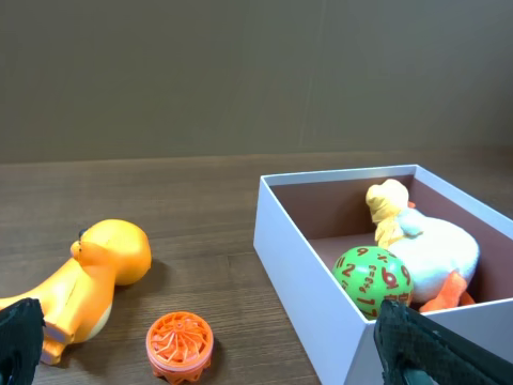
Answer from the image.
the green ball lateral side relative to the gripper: right
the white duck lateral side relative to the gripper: right
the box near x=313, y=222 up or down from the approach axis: down
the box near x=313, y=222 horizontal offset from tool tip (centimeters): right: 11.9
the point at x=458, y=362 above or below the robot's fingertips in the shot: below
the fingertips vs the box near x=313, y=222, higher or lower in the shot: lower
